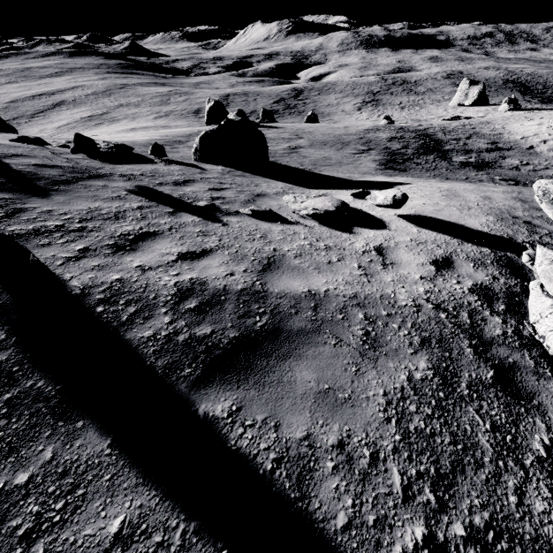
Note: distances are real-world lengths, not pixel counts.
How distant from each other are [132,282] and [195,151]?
9.79 m

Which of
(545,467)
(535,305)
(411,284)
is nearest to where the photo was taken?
(545,467)

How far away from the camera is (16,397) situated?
2.27 meters

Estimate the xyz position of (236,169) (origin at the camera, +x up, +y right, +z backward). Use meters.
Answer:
(4.16, -1.56, -10.89)

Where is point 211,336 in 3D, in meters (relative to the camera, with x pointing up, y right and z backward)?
(-0.64, -0.70, -3.02)

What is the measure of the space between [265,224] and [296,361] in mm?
3563

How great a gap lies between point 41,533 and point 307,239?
15.8ft

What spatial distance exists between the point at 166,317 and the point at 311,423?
1.84 m

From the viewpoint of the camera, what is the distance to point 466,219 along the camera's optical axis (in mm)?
6843

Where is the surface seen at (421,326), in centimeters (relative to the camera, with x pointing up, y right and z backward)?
(-63, 183, -359)

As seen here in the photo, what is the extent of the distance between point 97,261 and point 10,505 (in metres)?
2.62

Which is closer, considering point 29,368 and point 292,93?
point 29,368

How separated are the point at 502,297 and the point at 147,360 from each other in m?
4.72

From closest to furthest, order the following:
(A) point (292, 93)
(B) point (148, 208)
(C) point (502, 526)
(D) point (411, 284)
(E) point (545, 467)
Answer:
1. (C) point (502, 526)
2. (E) point (545, 467)
3. (D) point (411, 284)
4. (B) point (148, 208)
5. (A) point (292, 93)

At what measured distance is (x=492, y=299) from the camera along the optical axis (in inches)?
159

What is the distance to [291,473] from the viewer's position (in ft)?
7.01

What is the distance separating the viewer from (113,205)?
222 inches

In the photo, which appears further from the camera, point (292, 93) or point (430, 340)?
point (292, 93)

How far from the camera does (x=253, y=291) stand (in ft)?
12.0

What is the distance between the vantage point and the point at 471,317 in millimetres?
3746

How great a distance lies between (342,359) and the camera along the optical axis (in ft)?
9.93

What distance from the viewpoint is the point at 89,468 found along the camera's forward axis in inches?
78.7

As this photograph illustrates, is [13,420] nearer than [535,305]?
Yes
